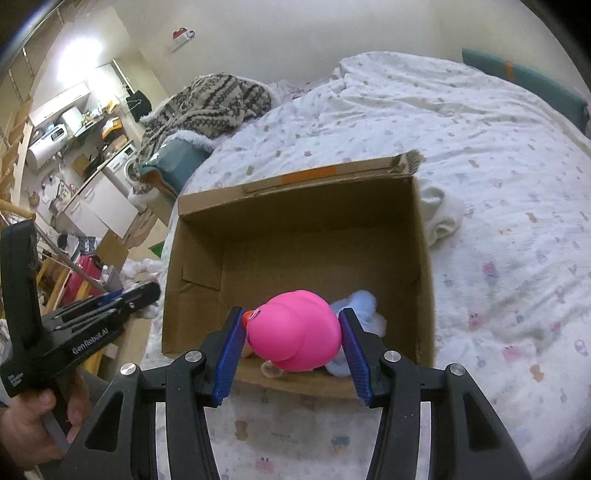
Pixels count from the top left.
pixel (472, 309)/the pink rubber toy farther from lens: pixel (472, 309)
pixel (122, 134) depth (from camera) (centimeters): 205.7
